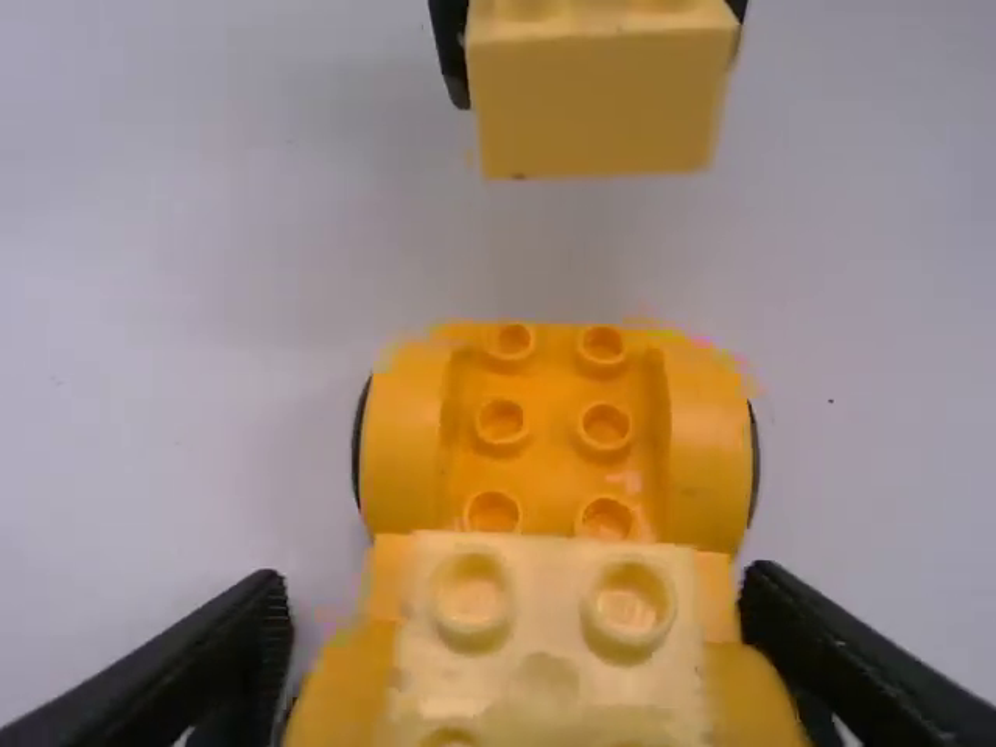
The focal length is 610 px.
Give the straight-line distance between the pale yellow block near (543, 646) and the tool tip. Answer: 3.4 cm.
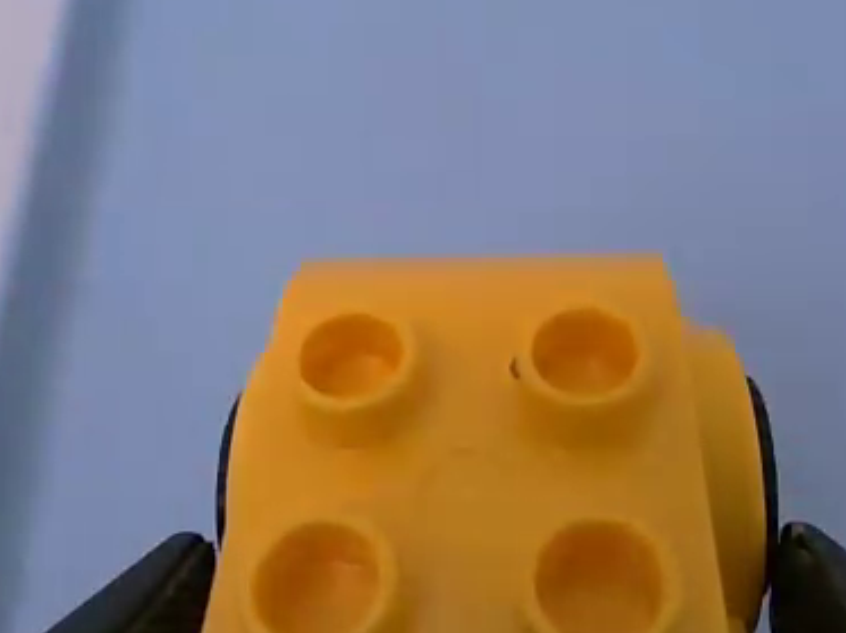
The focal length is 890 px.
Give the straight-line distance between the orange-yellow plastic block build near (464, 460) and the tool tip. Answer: 2.8 cm.
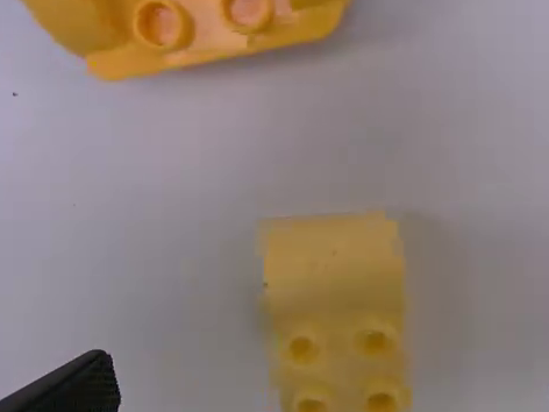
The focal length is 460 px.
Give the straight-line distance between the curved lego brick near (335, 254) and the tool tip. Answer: 2.5 cm.
